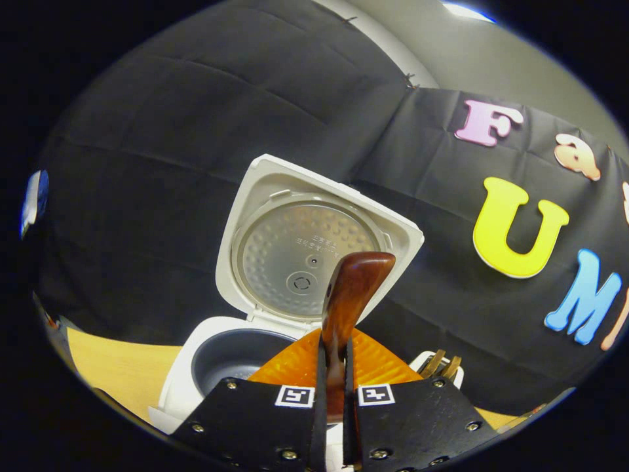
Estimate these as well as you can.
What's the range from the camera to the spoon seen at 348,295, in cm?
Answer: about 9.5 cm
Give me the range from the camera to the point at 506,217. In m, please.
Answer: about 0.452 m
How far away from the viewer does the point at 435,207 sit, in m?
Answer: about 0.616 m
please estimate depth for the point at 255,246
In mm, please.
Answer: about 228 mm
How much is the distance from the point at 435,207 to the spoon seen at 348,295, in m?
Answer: about 0.663 m
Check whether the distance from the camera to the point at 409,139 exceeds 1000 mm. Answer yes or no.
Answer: no
